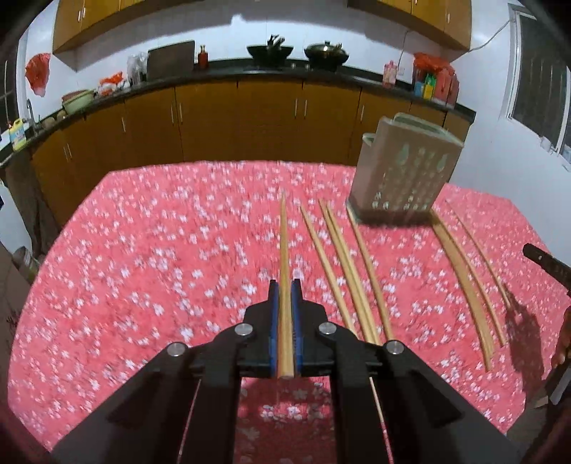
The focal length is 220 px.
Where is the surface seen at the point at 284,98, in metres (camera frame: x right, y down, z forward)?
(0.000, -0.801, 1.131)

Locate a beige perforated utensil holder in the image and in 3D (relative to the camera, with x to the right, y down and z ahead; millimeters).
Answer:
(403, 171), at (144, -74, 230)

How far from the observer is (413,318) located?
0.609ft

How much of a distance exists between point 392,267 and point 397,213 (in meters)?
0.09

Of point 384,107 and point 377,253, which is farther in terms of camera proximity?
point 384,107

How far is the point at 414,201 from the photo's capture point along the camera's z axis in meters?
0.27

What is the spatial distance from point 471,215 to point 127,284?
600mm

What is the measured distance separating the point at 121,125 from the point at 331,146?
1.47 m

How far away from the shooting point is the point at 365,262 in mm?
236

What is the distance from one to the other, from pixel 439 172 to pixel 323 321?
27.0 cm

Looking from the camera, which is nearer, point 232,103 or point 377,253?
point 377,253

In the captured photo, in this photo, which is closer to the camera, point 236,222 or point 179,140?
point 236,222

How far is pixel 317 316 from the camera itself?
8.2 cm

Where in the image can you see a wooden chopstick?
(283,243)

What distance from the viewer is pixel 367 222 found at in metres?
0.29

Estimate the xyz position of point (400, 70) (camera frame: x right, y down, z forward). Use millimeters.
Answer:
(1082, -1525, 1413)

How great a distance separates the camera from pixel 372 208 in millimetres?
271

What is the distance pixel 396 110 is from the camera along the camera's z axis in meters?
1.22

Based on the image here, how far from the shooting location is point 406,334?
173mm

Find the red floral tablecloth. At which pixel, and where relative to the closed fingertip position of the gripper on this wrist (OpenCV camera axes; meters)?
(161, 268), offset (-0.134, 0.003, 0.078)
